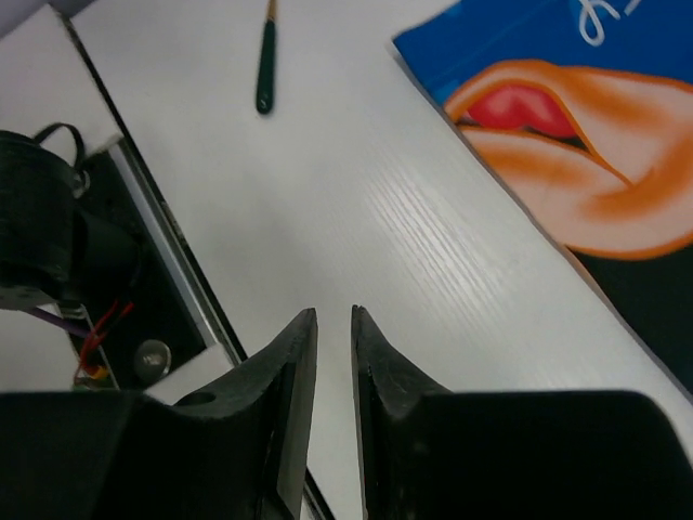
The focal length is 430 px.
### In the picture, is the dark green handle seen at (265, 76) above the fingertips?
yes

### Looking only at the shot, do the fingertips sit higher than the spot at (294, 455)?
yes

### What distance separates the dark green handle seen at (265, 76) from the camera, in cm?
about 34.1 centimeters

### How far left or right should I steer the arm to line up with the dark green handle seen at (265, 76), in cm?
6.0 centimeters to the left

